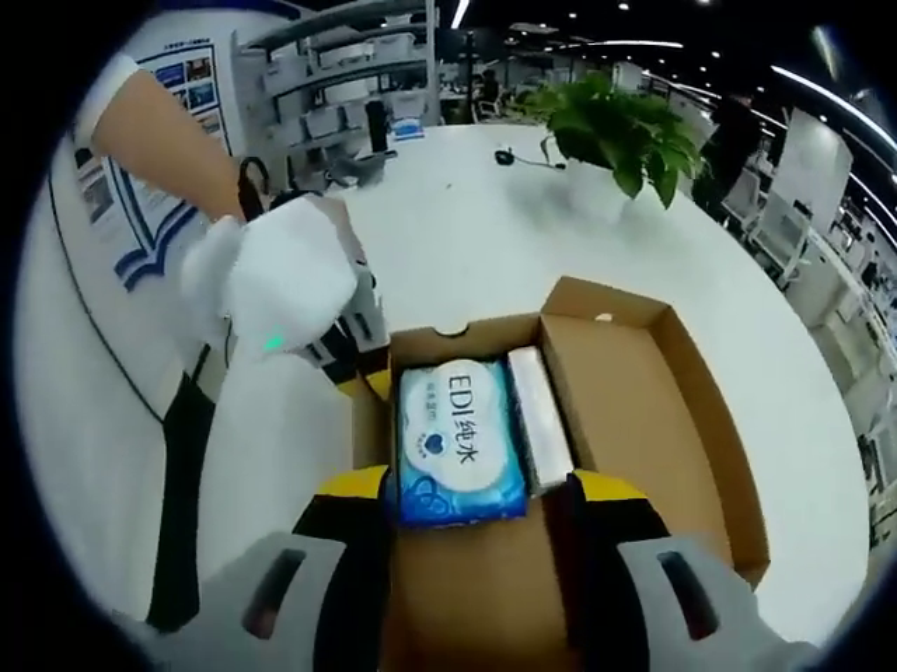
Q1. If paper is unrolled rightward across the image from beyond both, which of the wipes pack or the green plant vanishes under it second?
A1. the green plant

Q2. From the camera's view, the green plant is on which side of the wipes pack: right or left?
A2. right

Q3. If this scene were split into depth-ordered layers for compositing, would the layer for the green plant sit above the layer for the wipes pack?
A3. no

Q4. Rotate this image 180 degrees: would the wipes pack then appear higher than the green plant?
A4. yes

